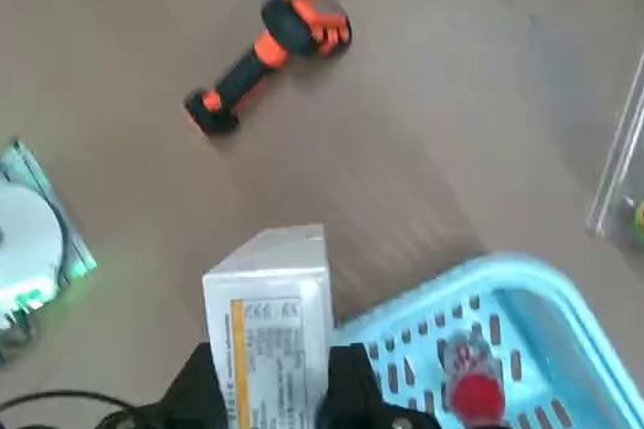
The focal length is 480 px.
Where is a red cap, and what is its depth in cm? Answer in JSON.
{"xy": [477, 380], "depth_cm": 42.6}
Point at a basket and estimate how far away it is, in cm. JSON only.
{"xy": [567, 309], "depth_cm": 34.8}
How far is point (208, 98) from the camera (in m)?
0.499
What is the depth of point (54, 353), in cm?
67.2
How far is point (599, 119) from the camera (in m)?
0.486
